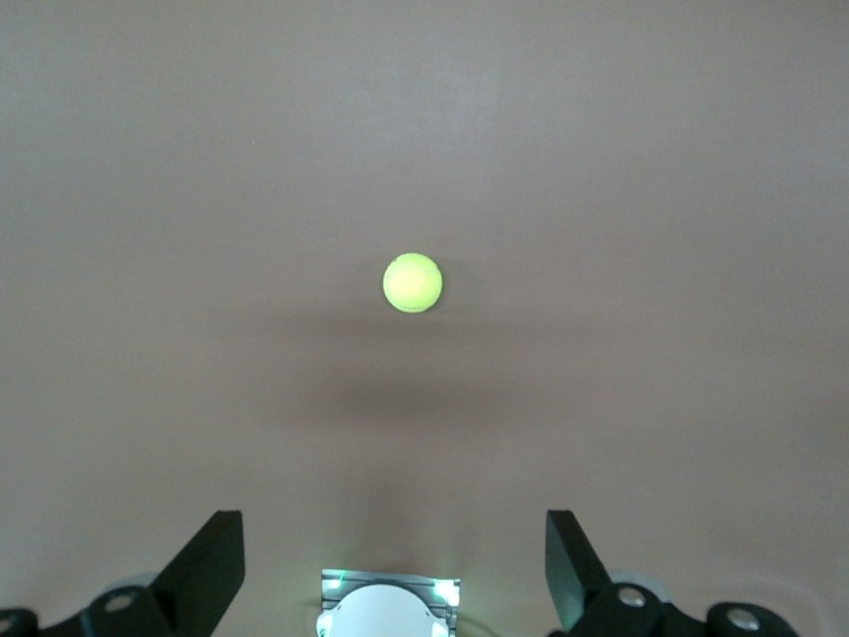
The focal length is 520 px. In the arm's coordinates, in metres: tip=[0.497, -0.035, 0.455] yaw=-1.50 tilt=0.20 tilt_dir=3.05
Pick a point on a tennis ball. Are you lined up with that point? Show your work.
Tennis ball: at (414, 278)
Where the gripper would land: (430, 275)
Gap right in the picture ≈ -0.017 m
Gap up in the picture ≈ -0.003 m
Picture right, in the arm's axes = (cos(yaw), sin(yaw)) = (cos(-1.50), sin(-1.50)) = (0.071, -0.997)
Picture up, in the arm's axes = (-sin(yaw), cos(yaw)) = (0.997, 0.071)
Move = gap right * picture right + gap up * picture up = -0.017 * (0.071, -0.997) + (-0.003) * (0.997, 0.071) = (-0.004, 0.017) m
New position = tip + move = (0.497, -0.035) + (-0.004, 0.017) = (0.493, -0.018) m
Length of the move = sqrt((-0.004)^2 + 0.017^2) = 0.017 m
Lined up (within 0.02 m)? 0.017 < 0.02, so yes
